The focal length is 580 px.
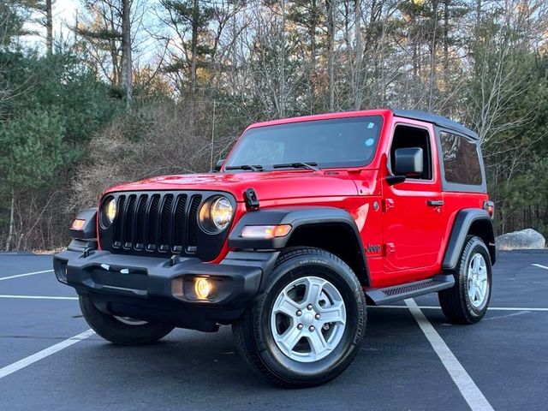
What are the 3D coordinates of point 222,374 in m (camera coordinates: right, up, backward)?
(-0.39, -1.26, -4.33)

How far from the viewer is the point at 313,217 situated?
3.92 metres

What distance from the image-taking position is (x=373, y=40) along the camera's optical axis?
1894 centimetres

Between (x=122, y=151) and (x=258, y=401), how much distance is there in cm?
1793

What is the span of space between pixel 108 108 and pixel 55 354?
786 inches

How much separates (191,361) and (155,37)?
1069 inches

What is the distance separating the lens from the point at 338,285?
407cm

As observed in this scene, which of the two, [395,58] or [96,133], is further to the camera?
[96,133]

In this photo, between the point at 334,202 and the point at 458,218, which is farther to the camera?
the point at 458,218

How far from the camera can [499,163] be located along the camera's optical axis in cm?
2350

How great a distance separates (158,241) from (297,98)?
14955 mm

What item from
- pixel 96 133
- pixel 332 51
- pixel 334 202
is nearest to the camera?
pixel 334 202

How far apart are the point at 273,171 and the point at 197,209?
104cm

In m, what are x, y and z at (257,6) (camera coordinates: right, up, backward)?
(-0.52, 6.21, -18.06)

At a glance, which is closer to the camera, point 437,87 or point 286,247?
point 286,247

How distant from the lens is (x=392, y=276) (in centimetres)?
490

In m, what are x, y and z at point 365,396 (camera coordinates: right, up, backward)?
(0.59, -1.24, -3.77)

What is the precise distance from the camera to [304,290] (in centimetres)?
402

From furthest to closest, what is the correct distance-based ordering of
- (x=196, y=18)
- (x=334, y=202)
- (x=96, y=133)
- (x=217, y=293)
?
1. (x=196, y=18)
2. (x=96, y=133)
3. (x=334, y=202)
4. (x=217, y=293)

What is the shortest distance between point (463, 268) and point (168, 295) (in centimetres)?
337

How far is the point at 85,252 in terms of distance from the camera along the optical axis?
173 inches

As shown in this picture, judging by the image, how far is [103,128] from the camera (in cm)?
2261

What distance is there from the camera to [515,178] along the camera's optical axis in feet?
75.5
